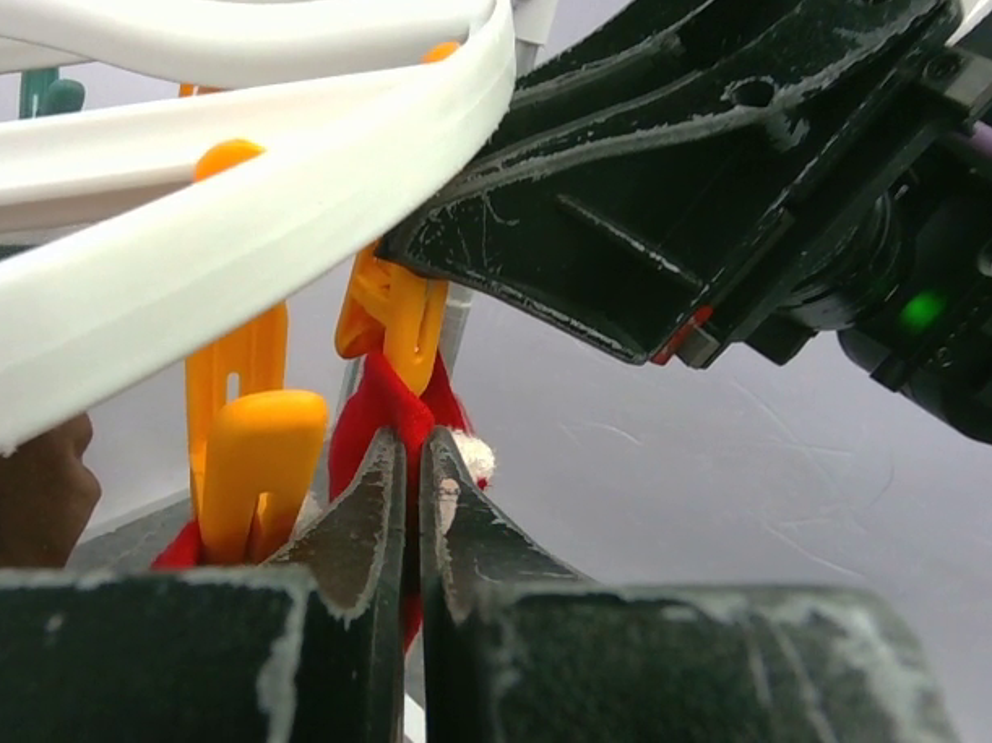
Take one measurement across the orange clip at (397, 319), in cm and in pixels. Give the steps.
True size: about 2.2 cm
Edge pixels: (346, 295), (438, 339)
Size in the image = sqrt((438 - 346)^2 + (339 - 295)^2) = 102 px
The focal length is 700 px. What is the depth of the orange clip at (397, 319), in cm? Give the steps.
Depth = focal length * true size / size in the image = 700 * 2.2 / 102 = 15.1 cm
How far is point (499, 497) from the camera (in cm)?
91.3
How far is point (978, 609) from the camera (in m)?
0.659
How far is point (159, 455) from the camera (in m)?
0.738
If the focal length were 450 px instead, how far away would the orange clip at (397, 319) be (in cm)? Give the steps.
Depth = focal length * true size / size in the image = 450 * 2.2 / 102 = 9.7 cm
